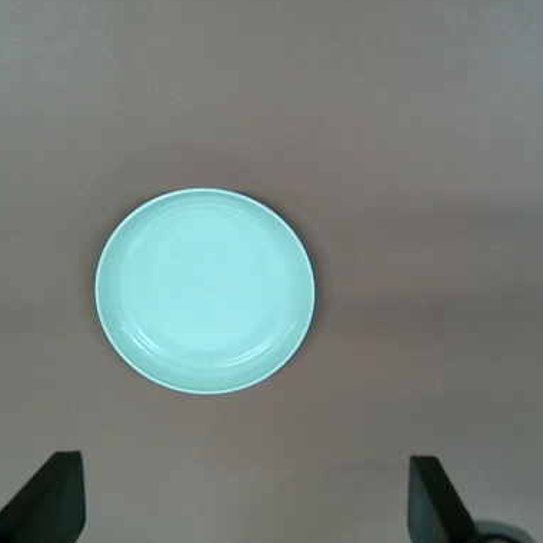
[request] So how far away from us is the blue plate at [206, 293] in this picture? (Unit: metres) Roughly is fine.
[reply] approximately 0.52 metres
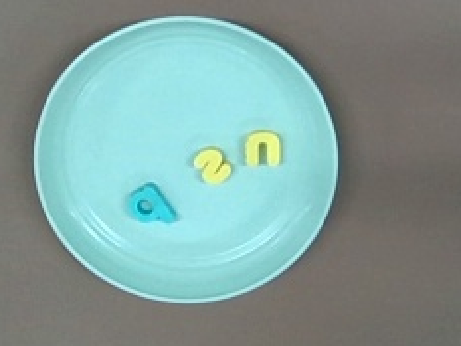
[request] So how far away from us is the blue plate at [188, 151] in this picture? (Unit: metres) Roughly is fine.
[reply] approximately 0.52 metres
